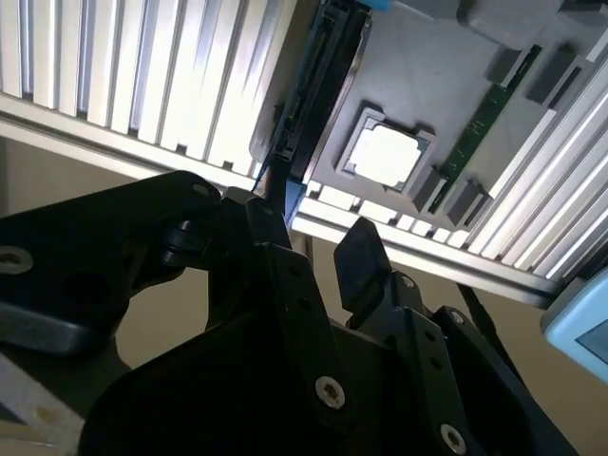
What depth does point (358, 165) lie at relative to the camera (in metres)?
0.296

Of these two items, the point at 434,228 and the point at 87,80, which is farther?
the point at 434,228

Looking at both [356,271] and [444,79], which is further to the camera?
[444,79]

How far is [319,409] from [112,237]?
0.055 m

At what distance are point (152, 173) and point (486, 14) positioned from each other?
27.7 centimetres

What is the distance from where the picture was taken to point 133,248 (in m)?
0.086

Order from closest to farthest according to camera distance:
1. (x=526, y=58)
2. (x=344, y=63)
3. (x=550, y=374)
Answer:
(x=344, y=63), (x=526, y=58), (x=550, y=374)

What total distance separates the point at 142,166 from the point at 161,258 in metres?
0.251

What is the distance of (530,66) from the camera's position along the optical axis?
0.249 meters

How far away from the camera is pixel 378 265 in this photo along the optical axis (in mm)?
129

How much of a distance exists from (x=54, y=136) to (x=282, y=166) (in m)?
0.262

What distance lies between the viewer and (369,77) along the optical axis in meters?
0.273

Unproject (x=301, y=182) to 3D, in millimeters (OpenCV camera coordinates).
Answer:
(0, -18, 156)

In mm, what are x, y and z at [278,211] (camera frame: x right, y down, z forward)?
(-8, -5, 123)

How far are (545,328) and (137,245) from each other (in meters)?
0.410

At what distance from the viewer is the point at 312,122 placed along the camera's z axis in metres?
0.144

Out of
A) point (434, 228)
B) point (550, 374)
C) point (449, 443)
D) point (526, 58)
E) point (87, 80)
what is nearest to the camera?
point (449, 443)

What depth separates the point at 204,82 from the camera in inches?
11.22

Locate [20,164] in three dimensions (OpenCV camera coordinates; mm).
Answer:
(-919, -200, 1213)

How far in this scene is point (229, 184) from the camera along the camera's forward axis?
1.085 ft

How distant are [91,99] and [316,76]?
9.34 inches

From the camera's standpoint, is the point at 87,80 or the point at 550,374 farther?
the point at 550,374

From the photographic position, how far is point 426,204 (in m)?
0.304
